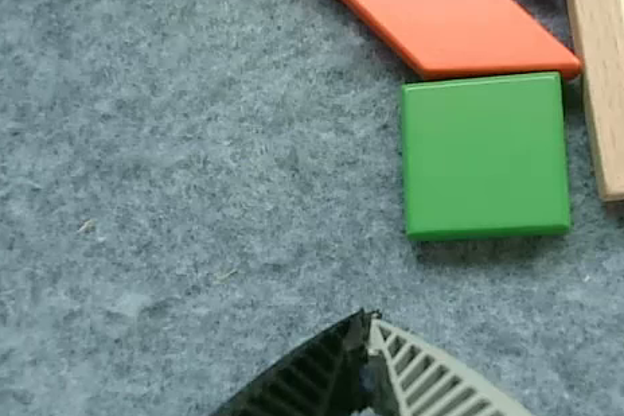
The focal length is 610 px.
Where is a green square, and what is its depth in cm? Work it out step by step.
Pixel: (484, 150)
Endpoints: (403, 160), (566, 152)
Size in pixels = sqrt((566 - 403)^2 + (160 - 152)^2) = 163 px
Actual size ≈ 3.4 cm
Depth = focal length * actual size / size in pixels = 610 * 3.4 / 163 = 12.7 cm
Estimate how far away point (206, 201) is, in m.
0.149
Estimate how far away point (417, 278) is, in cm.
13.9
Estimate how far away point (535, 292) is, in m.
0.135
